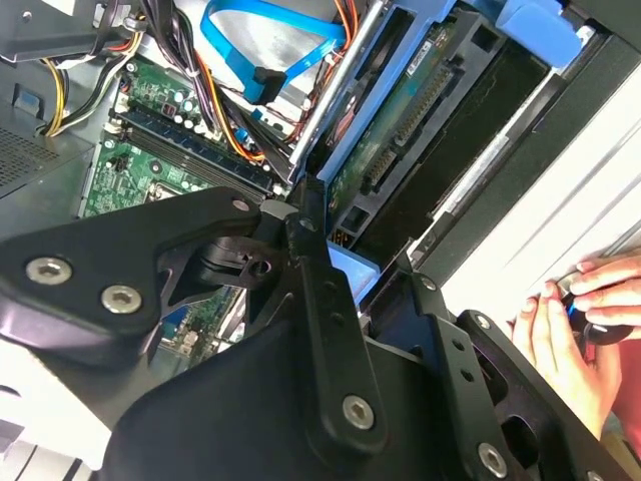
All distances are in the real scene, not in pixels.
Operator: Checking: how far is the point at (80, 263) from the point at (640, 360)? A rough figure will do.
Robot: Somewhere around 763 mm.
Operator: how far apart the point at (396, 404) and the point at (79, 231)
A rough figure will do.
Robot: Approximately 71 mm.
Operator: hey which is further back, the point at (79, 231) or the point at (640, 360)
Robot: The point at (640, 360) is the more distant one.
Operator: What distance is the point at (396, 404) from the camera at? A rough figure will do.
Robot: It's 79 mm away.
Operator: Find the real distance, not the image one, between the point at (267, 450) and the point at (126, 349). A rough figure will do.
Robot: Just about 28 mm.
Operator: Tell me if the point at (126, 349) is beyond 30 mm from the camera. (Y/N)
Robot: Y
